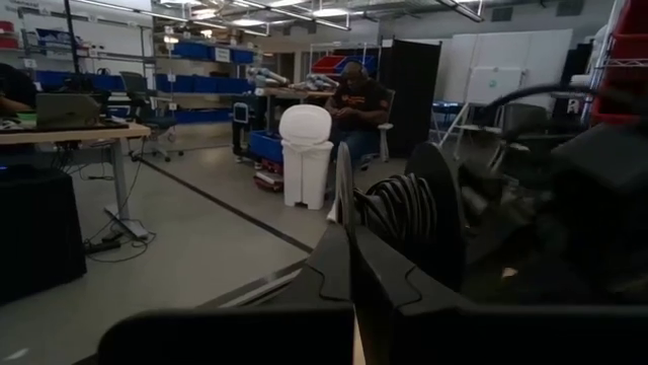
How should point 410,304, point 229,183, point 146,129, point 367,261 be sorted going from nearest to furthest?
point 410,304, point 367,261, point 146,129, point 229,183

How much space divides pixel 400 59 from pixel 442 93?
981mm

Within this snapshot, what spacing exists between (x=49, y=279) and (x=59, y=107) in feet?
2.968

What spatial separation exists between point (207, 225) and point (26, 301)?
1109 millimetres

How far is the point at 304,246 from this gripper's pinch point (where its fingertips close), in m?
2.212

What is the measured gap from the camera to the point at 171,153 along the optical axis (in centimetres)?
441.9

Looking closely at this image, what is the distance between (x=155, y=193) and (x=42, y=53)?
3.114m

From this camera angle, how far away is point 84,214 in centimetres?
248.5

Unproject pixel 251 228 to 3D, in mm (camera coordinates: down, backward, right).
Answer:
(332, -2510, -570)

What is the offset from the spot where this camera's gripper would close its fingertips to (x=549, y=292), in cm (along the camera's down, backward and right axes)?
(4.2, -7.5, 11.7)

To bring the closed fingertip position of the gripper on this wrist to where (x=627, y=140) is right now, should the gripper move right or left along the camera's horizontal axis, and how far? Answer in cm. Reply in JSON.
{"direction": "right", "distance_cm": 14.8}

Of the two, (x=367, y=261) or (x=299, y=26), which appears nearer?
(x=367, y=261)

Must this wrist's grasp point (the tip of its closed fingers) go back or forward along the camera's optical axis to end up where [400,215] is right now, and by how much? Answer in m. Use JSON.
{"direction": "forward", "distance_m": 0.025}

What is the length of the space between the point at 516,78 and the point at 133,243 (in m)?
4.084

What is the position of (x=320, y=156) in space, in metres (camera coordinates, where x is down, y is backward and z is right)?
(-0.241, -2.770, -0.047)

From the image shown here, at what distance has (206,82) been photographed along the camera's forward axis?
206.22 inches

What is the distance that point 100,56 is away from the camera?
4728 millimetres

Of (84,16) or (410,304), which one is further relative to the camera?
(84,16)

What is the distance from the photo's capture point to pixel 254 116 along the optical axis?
12.563ft

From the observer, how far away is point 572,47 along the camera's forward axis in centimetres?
331.6

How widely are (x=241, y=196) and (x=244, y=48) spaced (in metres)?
3.410

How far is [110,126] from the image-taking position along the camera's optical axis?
77.58 inches

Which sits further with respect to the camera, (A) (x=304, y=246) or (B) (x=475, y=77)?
(B) (x=475, y=77)

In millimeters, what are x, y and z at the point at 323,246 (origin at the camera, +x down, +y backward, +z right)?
(16, -87, -1)

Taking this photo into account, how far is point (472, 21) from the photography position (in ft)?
15.577

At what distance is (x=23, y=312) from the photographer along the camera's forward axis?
148.1 cm

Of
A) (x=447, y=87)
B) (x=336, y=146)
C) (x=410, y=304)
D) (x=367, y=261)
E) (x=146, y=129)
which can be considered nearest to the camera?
(x=410, y=304)
